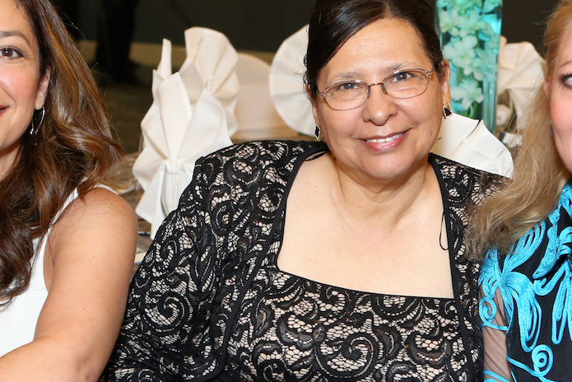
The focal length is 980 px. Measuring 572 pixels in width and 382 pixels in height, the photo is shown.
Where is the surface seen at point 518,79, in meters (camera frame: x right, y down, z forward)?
(0.71, -0.34, 2.99)

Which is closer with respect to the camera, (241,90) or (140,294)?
(140,294)

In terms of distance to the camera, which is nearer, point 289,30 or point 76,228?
point 76,228

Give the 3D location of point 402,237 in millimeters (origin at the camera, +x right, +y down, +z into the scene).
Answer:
(210, 84, 1760)

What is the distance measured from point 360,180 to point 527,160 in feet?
1.04

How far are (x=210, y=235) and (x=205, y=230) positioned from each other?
13 millimetres

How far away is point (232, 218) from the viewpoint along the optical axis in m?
1.80

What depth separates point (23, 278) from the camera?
64.8 inches

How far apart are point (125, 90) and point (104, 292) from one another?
25.1 ft

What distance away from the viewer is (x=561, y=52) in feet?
4.85

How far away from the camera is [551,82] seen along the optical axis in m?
1.50

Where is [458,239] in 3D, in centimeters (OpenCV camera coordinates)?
(30, 9, 172)

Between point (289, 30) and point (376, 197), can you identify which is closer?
point (376, 197)

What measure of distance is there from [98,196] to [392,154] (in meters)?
0.50

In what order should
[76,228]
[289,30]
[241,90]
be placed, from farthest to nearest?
[289,30], [241,90], [76,228]

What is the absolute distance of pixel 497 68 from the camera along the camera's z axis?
2.59 meters

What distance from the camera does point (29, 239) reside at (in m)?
1.66

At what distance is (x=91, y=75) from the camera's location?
1791 mm

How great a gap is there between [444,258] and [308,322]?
27cm

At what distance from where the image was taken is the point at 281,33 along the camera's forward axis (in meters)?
8.80

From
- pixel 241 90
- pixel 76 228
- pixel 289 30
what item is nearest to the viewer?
pixel 76 228

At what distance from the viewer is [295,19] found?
28.8ft

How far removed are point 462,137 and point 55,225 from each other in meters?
1.02
